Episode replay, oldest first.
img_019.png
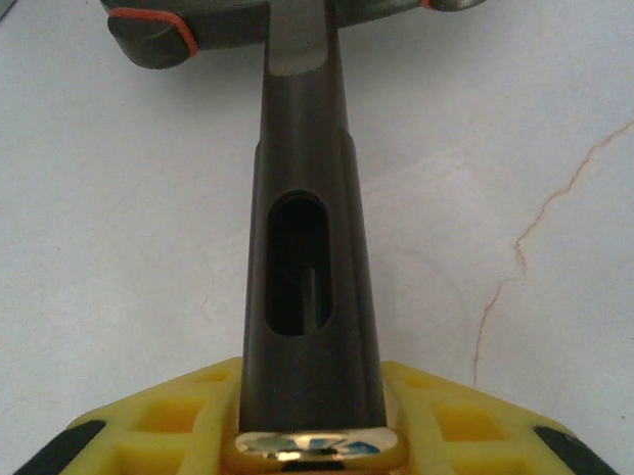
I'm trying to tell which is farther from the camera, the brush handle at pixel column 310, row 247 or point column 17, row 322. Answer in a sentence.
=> Checking the brush handle at pixel column 310, row 247 against point column 17, row 322, the farther from the camera turns out to be point column 17, row 322.
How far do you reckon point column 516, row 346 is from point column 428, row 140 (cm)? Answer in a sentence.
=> The vector from point column 516, row 346 to point column 428, row 140 has a length of 7.8 centimeters.
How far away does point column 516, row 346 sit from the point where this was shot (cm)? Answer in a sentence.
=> The estimated depth of point column 516, row 346 from the camera is 13.4 centimeters.
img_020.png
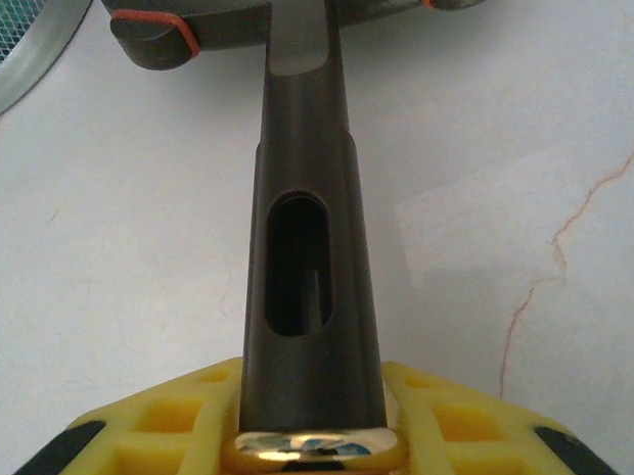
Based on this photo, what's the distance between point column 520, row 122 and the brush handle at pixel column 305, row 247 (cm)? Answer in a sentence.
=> The Euclidean distance from point column 520, row 122 to the brush handle at pixel column 305, row 247 measures 9.1 centimeters.
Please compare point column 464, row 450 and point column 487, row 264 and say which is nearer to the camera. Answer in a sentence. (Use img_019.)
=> Of the two, point column 464, row 450 and point column 487, row 264, the one nearest the camera is point column 464, row 450.
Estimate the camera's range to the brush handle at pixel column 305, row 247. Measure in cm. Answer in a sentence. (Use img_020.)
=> In camera coordinates, the brush handle at pixel column 305, row 247 has a depth of 8.1 centimeters.
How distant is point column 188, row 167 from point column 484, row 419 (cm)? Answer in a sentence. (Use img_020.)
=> A straight line from point column 484, row 419 to point column 188, row 167 would be 13.7 centimeters long.
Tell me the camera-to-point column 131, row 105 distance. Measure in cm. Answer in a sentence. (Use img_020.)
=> Relative to the camera, point column 131, row 105 sits at a depth of 17.7 centimeters.
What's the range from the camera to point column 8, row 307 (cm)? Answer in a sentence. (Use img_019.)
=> Point column 8, row 307 is at a depth of 15.2 centimeters.
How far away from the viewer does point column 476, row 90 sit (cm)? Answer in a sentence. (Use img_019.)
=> Along the camera's viewing axis, point column 476, row 90 is 14.8 centimeters out.
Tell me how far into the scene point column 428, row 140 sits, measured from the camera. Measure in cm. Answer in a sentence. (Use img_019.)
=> The estimated depth of point column 428, row 140 from the camera is 14.7 centimeters.
